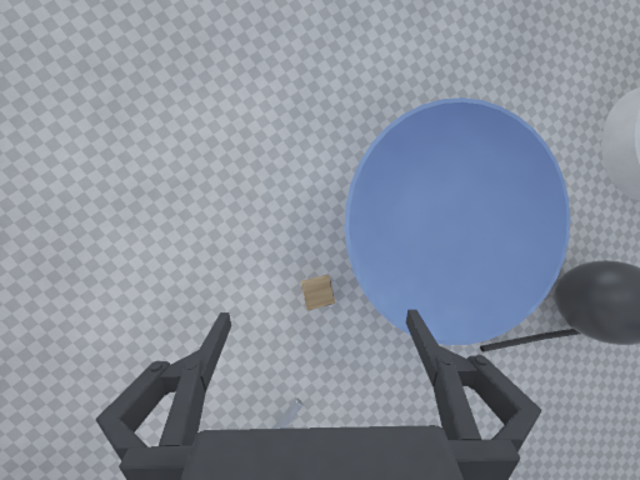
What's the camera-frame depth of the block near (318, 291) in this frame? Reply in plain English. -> The block near (318, 291) sits about 20.9 cm away.
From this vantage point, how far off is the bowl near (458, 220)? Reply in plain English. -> 23.1 cm or so.
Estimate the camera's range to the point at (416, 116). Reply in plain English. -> Its depth is about 18.6 cm.
